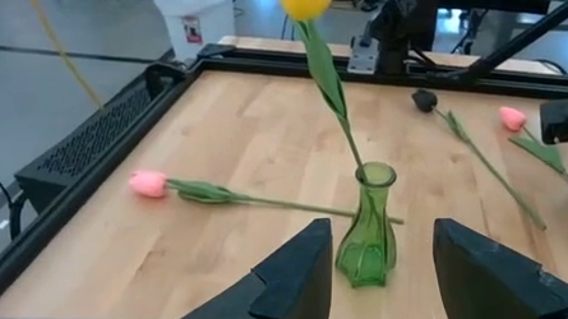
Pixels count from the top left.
The depth of the green vase near (366, 250) is 16.3 inches.
